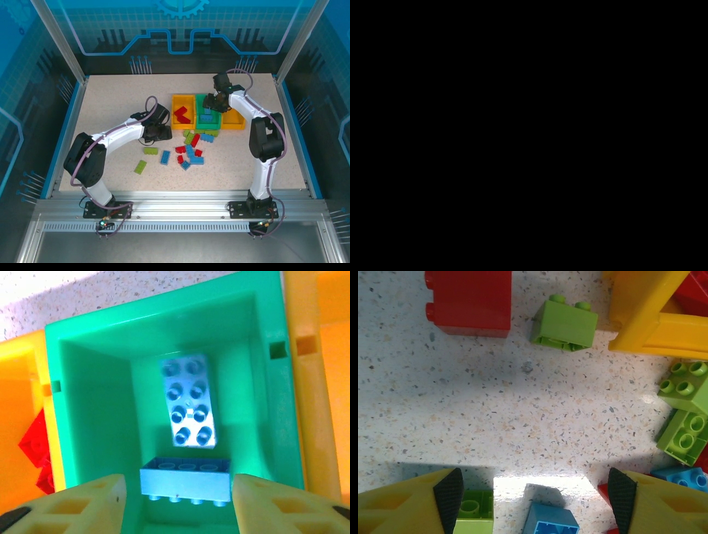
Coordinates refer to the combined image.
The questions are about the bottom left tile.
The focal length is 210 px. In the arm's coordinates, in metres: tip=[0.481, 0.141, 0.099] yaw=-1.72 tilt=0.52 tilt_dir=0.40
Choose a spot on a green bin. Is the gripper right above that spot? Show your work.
Green bin: pixel (93, 380)
Going straight down, the gripper lands at: (203, 451)
Gap right in the image ≈ -0.065 m
Gap up in the image ≈ 0.049 m
Image right, in the arm's axes = (cos(yaw), sin(yaw)) = (cos(-1.72), sin(-1.72)) = (-0.149, -0.989)
Image up, in the arm's axes = (-sin(yaw), cos(yaw)) = (0.989, -0.149)
Move = gap right * image right + gap up * image up = -0.065 * (-0.149, -0.989) + 0.049 * (0.989, -0.149) = (0.058, 0.057) m
Goal = tip + move = (0.481, 0.141) + (0.058, 0.057) = (0.539, 0.198) m
Length of the move = sqrt(0.058^2 + 0.057^2) = 0.081 m
Lined up (within 0.02 m)? 0.081 >= 0.02, so no
